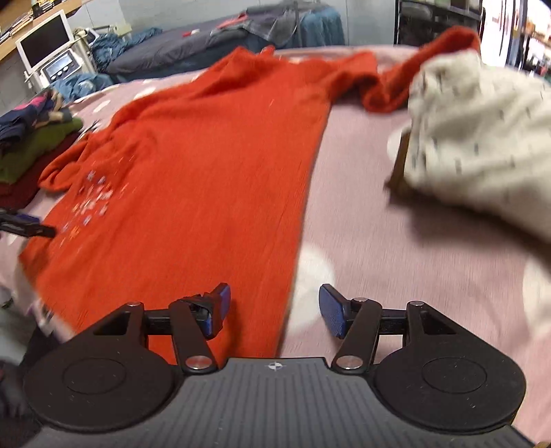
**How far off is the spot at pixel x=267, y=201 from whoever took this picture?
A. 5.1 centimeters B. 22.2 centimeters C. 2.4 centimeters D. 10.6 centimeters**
B

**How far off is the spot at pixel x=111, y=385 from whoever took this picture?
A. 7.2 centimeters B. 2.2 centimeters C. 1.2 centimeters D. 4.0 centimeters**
D

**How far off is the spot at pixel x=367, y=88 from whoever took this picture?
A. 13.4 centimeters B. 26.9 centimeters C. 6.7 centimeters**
B

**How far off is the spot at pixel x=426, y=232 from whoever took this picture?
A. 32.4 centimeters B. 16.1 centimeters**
B

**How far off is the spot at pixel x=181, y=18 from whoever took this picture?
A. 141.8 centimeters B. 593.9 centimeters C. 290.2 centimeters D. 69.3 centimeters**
A

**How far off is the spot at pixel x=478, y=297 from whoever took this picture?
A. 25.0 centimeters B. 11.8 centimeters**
B

